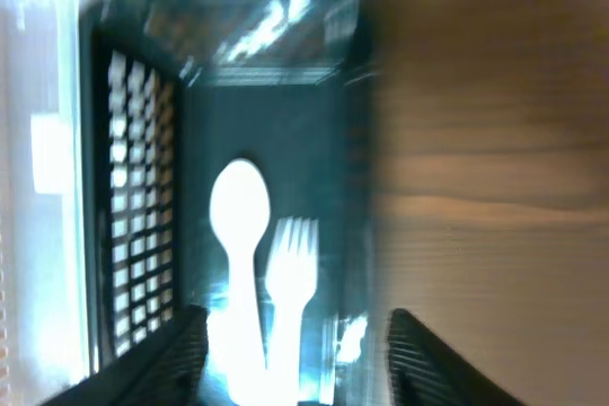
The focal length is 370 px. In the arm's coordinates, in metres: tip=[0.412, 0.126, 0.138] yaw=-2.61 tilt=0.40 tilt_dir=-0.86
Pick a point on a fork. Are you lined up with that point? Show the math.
Fork: pixel (292, 268)
Going straight down, the gripper lands at: (313, 248)
Offset right in the image ~ -0.013 m
Offset up in the image ~ -0.013 m
Image right, in the arm's axes = (cos(yaw), sin(yaw)) = (cos(-2.61), sin(-2.61)) = (-0.862, -0.507)
Image up, in the arm's axes = (-sin(yaw), cos(yaw)) = (0.507, -0.862)
Move = offset right * image right + offset up * image up = -0.013 * (-0.862, -0.507) + (-0.013) * (0.507, -0.862) = (0.005, 0.018) m
Target = tip + move = (0.412, 0.126) + (0.005, 0.018) = (0.417, 0.144) m
Length of the move = sqrt(0.005**2 + 0.018**2) = 0.019 m
Lined up (within 0.02 m)? 0.019 < 0.02, so yes
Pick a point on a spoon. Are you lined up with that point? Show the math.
Spoon: pixel (239, 209)
Going straight down, the gripper lands at: (313, 248)
Offset right in the image ~ -0.045 m
Offset up in the image ~ 0.025 m
Image right, in the arm's axes = (cos(yaw), sin(yaw)) = (cos(-2.61), sin(-2.61)) = (-0.862, -0.507)
Image up, in the arm's axes = (-sin(yaw), cos(yaw)) = (0.507, -0.862)
Move = offset right * image right + offset up * image up = -0.045 * (-0.862, -0.507) + 0.025 * (0.507, -0.862) = (0.051, 0.001) m
Target = tip + move = (0.412, 0.126) + (0.051, 0.001) = (0.463, 0.127) m
Length of the move = sqrt(0.051**2 + 0.001**2) = 0.051 m
Lined up (within 0.02 m)? 0.051 >= 0.02, so no
